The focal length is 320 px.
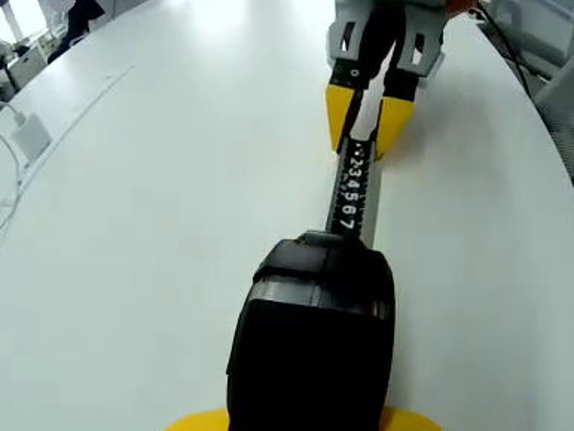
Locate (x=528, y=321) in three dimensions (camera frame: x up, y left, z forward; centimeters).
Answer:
(-5.8, -14.3, 13.8)

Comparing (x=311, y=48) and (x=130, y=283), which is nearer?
(x=130, y=283)

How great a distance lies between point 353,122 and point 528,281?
0.166 meters

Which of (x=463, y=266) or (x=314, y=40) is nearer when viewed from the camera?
(x=463, y=266)

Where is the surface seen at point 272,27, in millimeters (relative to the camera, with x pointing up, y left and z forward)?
(313, 29, 454)

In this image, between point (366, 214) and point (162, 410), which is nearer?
point (162, 410)

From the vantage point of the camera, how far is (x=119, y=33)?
690 millimetres

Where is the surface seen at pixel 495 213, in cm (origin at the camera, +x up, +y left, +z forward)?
(0.7, -14.6, 18.8)

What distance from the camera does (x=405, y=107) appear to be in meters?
0.199

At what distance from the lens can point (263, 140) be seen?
258 mm

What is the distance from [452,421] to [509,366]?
0.046 metres

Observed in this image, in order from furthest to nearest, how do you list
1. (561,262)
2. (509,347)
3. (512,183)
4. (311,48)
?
(311,48) → (512,183) → (561,262) → (509,347)

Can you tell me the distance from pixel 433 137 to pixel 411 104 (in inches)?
2.29

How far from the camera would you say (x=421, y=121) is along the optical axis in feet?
0.840

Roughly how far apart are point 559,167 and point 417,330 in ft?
0.751

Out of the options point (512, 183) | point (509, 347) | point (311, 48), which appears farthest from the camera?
point (311, 48)

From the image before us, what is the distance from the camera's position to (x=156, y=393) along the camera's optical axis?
5.60 inches

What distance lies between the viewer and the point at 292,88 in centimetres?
30.8

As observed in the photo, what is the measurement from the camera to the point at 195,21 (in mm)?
564

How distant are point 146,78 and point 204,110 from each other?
182mm

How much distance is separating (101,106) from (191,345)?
37.8 centimetres

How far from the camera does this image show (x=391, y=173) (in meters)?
0.218

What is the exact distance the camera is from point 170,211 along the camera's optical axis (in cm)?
22.2
